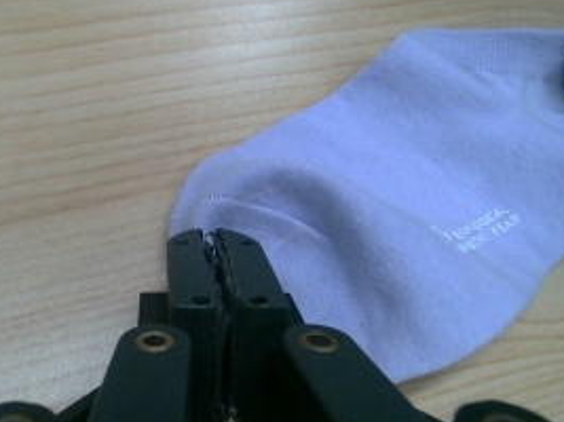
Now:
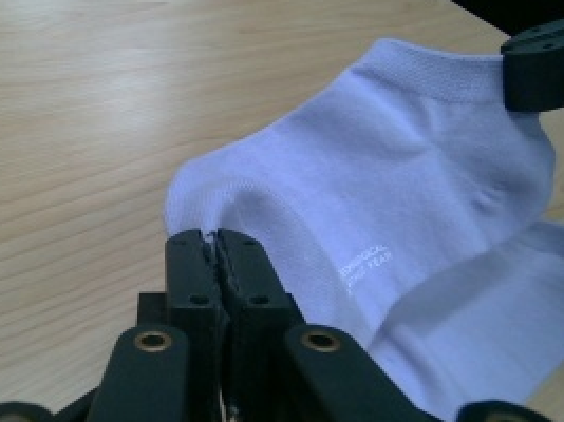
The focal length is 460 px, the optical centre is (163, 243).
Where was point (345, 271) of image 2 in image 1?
moved
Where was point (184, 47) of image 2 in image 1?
out of view
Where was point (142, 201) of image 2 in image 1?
[422, 26]
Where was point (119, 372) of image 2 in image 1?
on the gripper
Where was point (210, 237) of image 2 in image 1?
moved
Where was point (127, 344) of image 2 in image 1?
on the gripper
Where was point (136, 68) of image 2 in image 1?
out of view
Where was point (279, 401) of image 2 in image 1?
on the gripper
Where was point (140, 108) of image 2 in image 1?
out of view
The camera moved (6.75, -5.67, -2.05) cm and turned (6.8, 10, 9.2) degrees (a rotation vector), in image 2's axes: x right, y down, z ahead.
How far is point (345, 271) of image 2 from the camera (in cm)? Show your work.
Match in image 1: it moved, so can't triangulate
Estimated depth ≈ 14.2 cm
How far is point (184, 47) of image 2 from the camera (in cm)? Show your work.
Match in image 1: out of view, so can't triangulate
Estimated depth ≈ 32.4 cm
